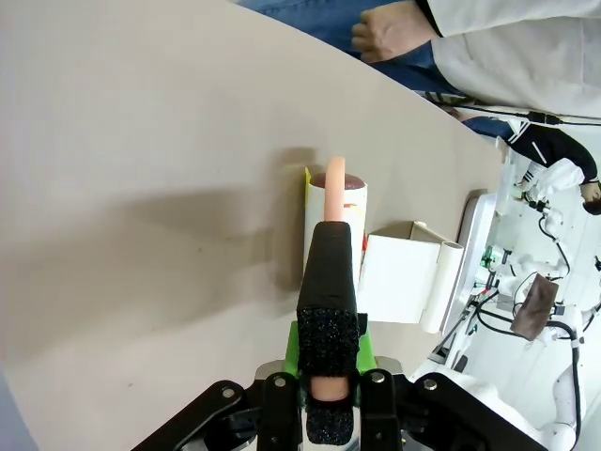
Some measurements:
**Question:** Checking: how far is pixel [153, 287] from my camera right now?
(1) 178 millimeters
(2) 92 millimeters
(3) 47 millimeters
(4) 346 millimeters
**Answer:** (1)

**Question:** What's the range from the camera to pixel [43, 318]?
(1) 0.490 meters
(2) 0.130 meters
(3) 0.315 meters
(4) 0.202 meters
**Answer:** (2)

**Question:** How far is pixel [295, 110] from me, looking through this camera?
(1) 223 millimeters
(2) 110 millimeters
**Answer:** (1)

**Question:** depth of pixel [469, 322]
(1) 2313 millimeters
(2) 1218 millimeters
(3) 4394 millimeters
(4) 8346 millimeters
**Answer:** (1)

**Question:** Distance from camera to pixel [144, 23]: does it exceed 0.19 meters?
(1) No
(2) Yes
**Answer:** (1)

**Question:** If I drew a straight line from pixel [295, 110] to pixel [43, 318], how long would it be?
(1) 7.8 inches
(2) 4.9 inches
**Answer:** (1)

